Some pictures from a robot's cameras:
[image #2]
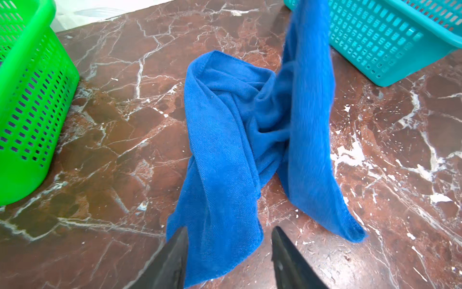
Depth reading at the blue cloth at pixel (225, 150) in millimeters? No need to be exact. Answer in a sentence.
The blue cloth at pixel (225, 150) lies at roughly 184 mm from the camera.
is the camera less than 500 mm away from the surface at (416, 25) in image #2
yes
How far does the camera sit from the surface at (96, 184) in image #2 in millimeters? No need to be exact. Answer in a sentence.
The z-distance from the camera to the surface at (96, 184) in image #2 is 201 mm.
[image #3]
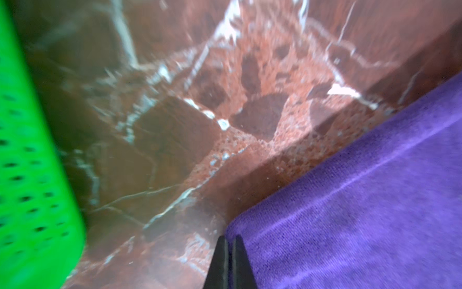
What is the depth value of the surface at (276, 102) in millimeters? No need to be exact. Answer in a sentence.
Measured from the camera, the surface at (276, 102) is 95 mm away.
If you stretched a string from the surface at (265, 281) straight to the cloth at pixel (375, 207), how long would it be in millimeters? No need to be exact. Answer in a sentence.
Taking depth into account, the surface at (265, 281) and the cloth at pixel (375, 207) are 78 mm apart.
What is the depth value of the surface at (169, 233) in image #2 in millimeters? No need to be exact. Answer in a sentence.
The surface at (169, 233) in image #2 has a depth from the camera of 172 mm.
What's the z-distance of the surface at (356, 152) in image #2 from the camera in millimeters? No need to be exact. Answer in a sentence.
The camera is separated from the surface at (356, 152) in image #2 by 237 mm.
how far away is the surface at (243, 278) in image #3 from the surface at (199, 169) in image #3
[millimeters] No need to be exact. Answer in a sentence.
The vector from the surface at (199, 169) in image #3 to the surface at (243, 278) in image #3 has a length of 56 mm.
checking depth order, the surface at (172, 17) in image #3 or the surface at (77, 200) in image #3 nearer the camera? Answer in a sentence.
Of the surface at (77, 200) in image #3 and the surface at (172, 17) in image #3, the one nearer the lens is the surface at (172, 17) in image #3.
